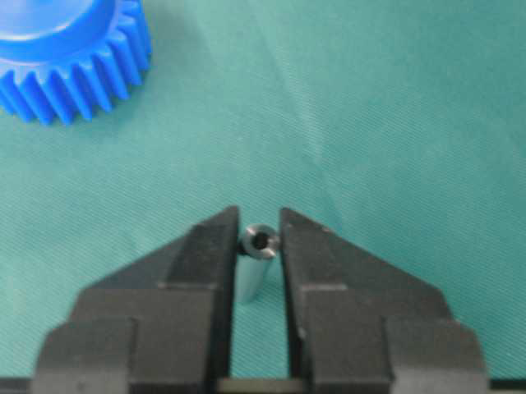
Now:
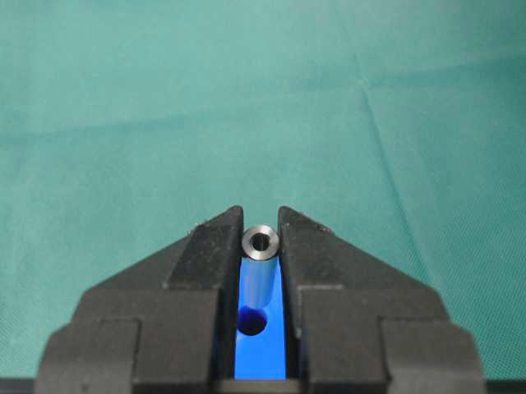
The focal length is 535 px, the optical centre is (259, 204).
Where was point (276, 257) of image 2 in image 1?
moved
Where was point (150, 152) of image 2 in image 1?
out of view
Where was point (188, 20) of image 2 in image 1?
out of view
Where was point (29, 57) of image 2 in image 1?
out of view
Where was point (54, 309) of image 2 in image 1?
out of view
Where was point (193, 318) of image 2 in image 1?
on the gripper
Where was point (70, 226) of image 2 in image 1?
out of view
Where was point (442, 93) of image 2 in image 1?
out of view
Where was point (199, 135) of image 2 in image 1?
out of view
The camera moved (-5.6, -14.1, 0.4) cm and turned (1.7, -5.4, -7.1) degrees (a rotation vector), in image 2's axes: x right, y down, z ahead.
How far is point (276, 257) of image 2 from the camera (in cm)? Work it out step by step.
In image 1: it moved, so can't triangulate
Depth by eye: about 14.4 cm
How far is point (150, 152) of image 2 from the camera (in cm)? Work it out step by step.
In image 1: out of view, so can't triangulate
Depth by eye: about 32.0 cm
